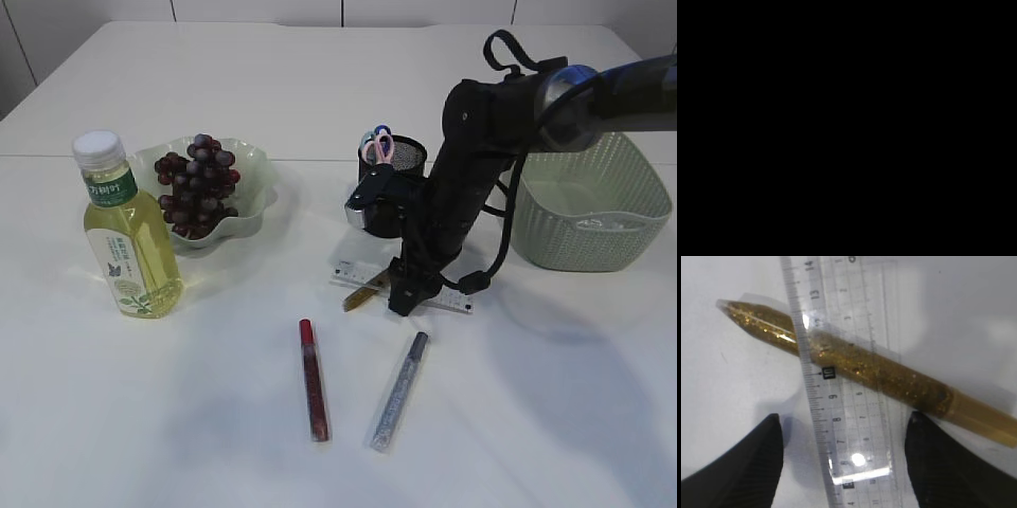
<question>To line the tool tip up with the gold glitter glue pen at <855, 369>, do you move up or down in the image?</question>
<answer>up</answer>
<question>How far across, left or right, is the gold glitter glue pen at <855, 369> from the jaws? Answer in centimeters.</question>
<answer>right 0.5 cm</answer>
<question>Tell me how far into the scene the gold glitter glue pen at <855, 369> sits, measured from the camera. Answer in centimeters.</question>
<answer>10.7 cm</answer>
